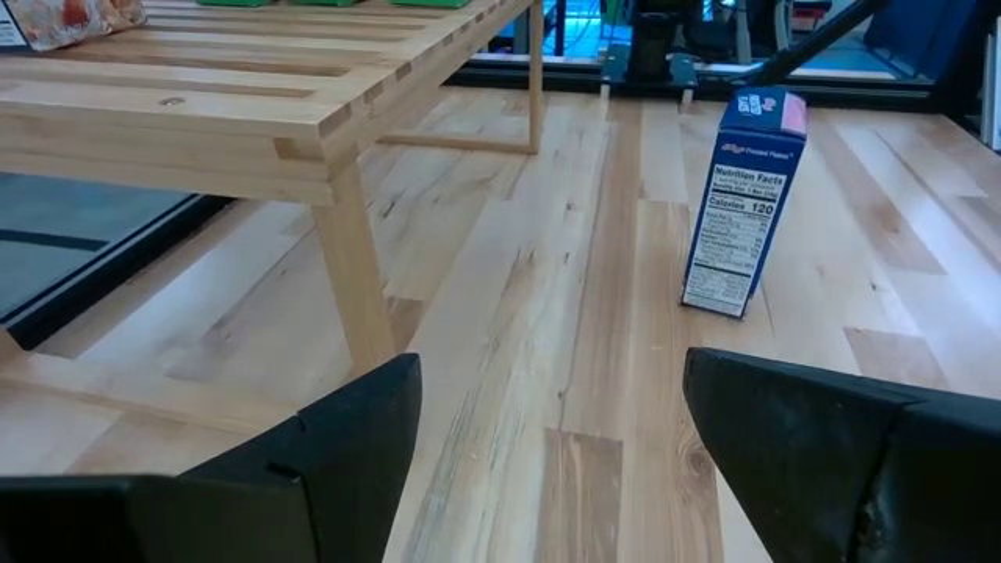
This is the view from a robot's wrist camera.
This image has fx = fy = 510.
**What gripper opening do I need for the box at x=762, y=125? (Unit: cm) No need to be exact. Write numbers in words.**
four centimetres

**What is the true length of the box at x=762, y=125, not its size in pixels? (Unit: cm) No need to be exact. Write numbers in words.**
fourteen centimetres

